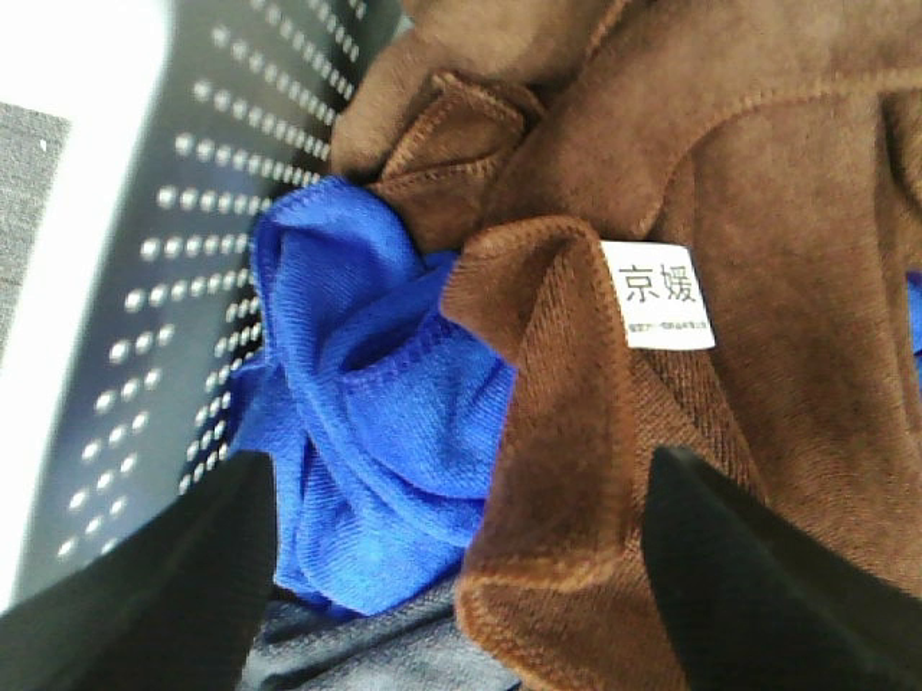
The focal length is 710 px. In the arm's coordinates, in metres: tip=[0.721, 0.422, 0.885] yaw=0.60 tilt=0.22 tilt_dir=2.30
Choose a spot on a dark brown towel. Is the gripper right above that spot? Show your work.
Dark brown towel: pixel (706, 160)
Spot straight below the gripper: (460, 394)
Error right in the image ≈ 0.062 m
Error up in the image ≈ 0.062 m
Image right, in the arm's axes = (cos(yaw), sin(yaw)) = (cos(0.60), sin(0.60)) = (0.825, 0.565)
Image up, in the arm's axes = (-sin(yaw), cos(yaw)) = (-0.565, 0.825)
Move = error right · image right + error up · image up = 0.062 · (0.825, 0.565) + 0.062 · (-0.565, 0.825) = (0.016, 0.086) m
Goal = tip + move = (0.721, 0.422) + (0.016, 0.086) = (0.737, 0.508) m
Distance to move = √(0.016² + 0.086²) = 0.087 m
Lined up (within 0.02 m)? 0.087 ≥ 0.02, so no
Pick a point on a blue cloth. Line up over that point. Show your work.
Blue cloth: pixel (375, 375)
Spot straight below the gripper: (460, 394)
Error right in the image ≈ -0.022 m
Error up in the image ≈ 0.007 m
Image right, in the arm's axes = (cos(yaw), sin(yaw)) = (cos(0.60), sin(0.60)) = (0.825, 0.565)
Image up, in the arm's axes = (-sin(yaw), cos(yaw)) = (-0.565, 0.825)
Move = error right · image right + error up · image up = -0.022 · (0.825, 0.565) + 0.007 · (-0.565, 0.825) = (-0.022, -0.007) m
Goal = tip + move = (0.721, 0.422) + (-0.022, -0.007) = (0.699, 0.415) m
Distance to move = √((-0.022)² + (-0.007)²) = 0.023 m
Already lined up (within 0.02 m)? 0.023 ≥ 0.02, so no
